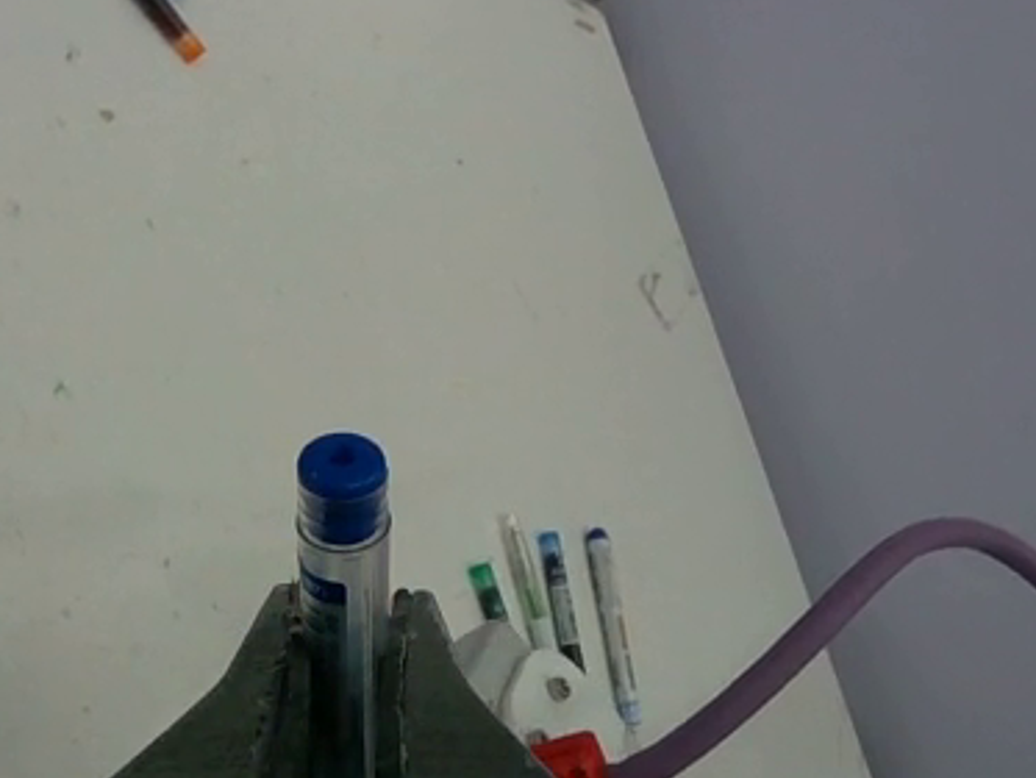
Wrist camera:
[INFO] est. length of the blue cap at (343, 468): 1 cm.
